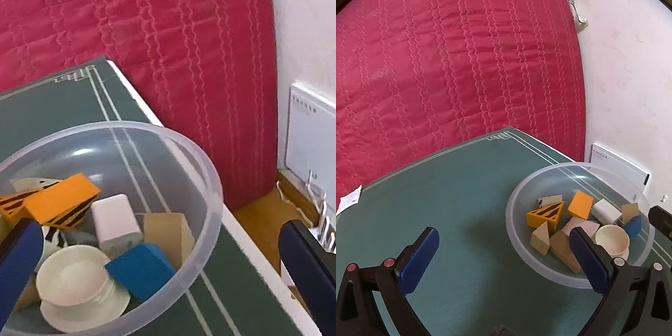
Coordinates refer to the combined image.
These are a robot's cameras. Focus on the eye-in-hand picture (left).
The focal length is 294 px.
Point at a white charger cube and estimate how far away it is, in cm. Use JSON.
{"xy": [114, 218], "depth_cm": 20.1}
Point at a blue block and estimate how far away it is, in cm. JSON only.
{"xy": [142, 268], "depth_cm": 16.0}
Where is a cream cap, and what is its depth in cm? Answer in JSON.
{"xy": [80, 285], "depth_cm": 15.8}
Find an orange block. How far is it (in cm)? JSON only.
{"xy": [64, 195], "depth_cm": 21.6}
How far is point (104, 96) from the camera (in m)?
0.441
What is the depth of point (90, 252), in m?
0.177
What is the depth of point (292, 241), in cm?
9.5
